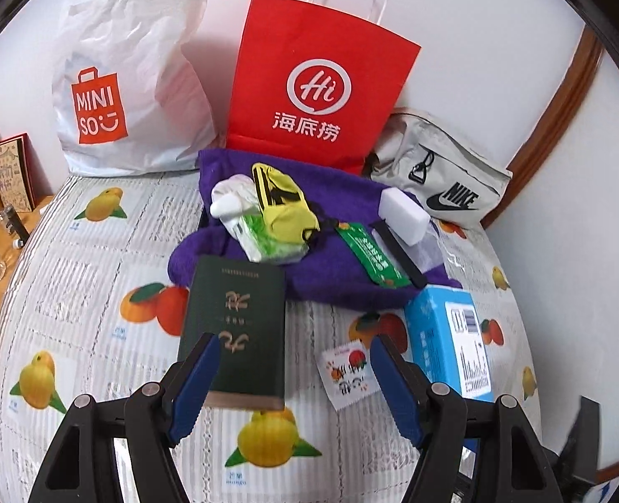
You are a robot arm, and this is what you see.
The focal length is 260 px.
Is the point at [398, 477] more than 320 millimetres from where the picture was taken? nope
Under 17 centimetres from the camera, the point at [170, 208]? nope
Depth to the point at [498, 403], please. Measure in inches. 2.3
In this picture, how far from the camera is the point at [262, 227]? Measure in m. 0.253
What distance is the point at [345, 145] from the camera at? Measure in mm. 371
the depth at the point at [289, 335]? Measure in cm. 24.9
